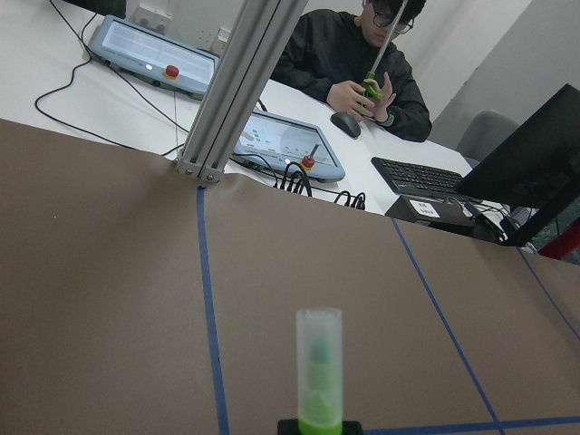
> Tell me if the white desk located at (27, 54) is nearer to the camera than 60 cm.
No
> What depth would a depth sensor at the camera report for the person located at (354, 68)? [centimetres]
143.0
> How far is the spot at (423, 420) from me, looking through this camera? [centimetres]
49.7
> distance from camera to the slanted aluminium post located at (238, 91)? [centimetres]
54.9
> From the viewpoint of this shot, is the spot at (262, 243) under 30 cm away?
No
